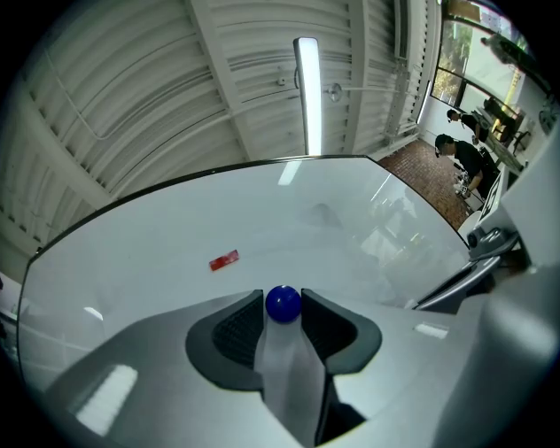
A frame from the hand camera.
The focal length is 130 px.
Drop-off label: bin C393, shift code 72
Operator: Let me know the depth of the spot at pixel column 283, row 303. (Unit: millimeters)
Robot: roughly 91 mm
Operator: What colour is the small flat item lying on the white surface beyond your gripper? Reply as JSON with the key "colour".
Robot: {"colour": "red"}
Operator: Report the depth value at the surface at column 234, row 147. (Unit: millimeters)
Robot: roughly 1317 mm
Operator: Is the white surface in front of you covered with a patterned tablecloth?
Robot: No, it's bare.
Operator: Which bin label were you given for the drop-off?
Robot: C393
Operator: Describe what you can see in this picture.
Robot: A gripper with dark fingers and a round blue item between them is over a glossy white table with a small red item on it, in a room with a white beamed ceiling, a long light and people in dark clothes off to the right.
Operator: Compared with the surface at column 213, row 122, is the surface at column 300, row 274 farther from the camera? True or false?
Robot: false
